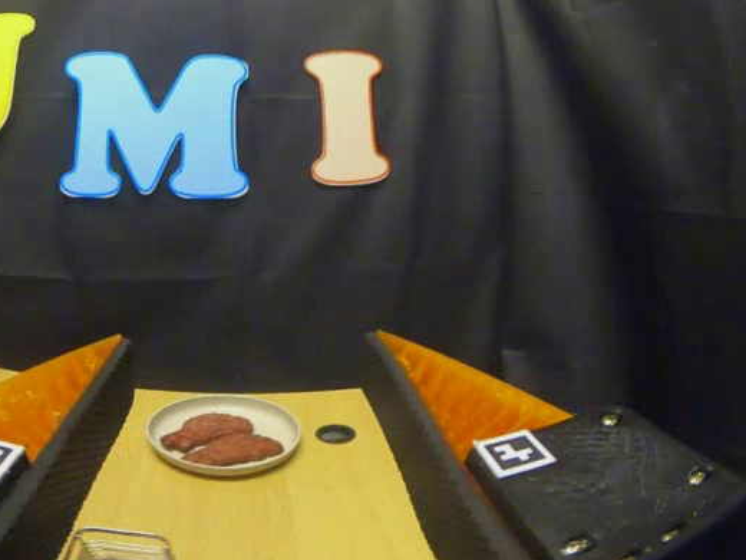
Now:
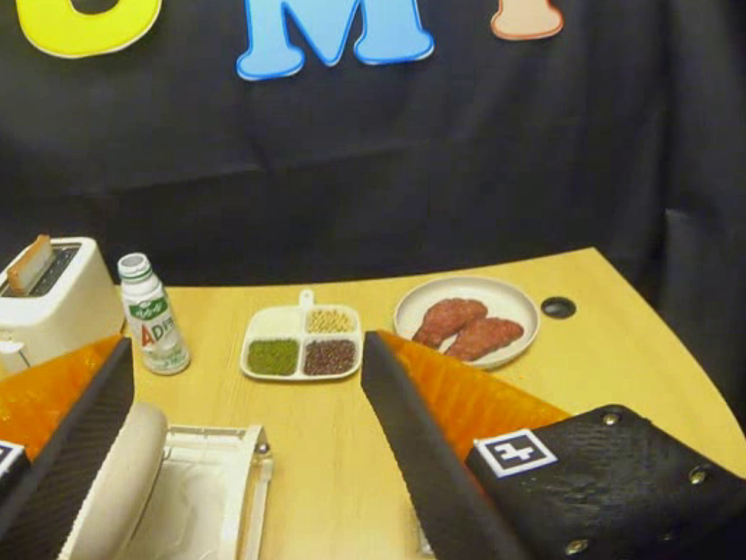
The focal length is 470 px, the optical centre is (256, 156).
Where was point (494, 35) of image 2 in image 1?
[313, 179]
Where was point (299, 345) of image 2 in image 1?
hidden
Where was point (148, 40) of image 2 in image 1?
out of view
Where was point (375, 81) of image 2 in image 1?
[186, 213]
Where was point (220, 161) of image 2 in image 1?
[30, 264]
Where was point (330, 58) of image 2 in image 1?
[145, 187]
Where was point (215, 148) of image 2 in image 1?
[28, 251]
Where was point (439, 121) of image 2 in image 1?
[244, 254]
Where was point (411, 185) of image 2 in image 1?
[210, 314]
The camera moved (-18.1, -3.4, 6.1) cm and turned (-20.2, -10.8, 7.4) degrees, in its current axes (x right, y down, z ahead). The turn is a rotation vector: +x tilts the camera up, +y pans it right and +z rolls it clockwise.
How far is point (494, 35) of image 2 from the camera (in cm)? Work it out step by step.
Match in image 1: (313, 179)
Lens distortion: too large to triangulate
Depth by eye: about 75.1 cm
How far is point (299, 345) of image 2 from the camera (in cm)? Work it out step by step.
Match in image 1: hidden, so can't triangulate
Depth by eye: about 57.3 cm
